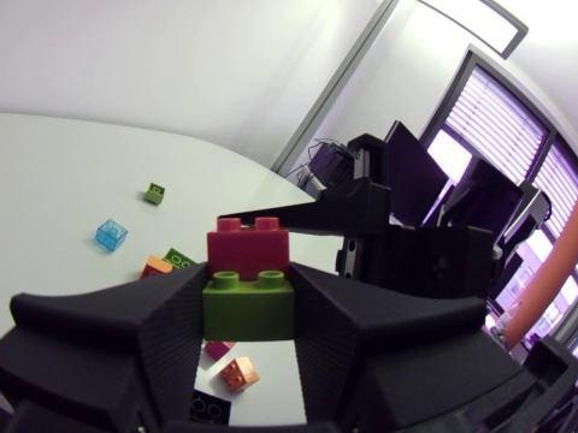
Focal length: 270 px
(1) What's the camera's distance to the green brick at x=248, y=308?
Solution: Around 0.094 m.
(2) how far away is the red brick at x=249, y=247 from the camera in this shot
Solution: Roughly 0.107 m from the viewpoint.
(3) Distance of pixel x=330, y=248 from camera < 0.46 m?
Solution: No
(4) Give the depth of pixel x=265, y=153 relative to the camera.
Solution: Somewhere near 1.428 m.
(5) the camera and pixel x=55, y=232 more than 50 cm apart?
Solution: No
